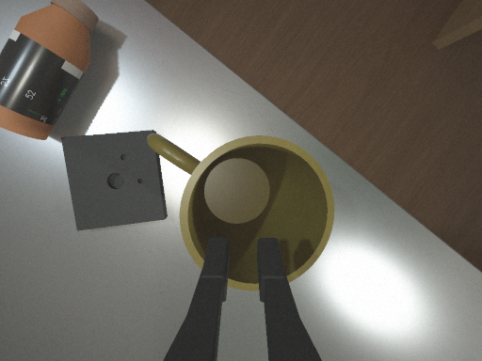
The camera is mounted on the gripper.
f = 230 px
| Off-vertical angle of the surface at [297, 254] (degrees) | 0 |
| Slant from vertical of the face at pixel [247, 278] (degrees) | 1 |
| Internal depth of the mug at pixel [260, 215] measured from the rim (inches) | 4.3 |
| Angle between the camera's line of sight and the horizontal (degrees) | 81 |
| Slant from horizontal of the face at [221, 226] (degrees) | 82 |
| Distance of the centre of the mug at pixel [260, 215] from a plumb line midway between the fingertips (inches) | 0.7 |
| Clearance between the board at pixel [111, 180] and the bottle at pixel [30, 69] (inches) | 0.3 |
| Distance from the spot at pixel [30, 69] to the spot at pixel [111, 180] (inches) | 4.0 |
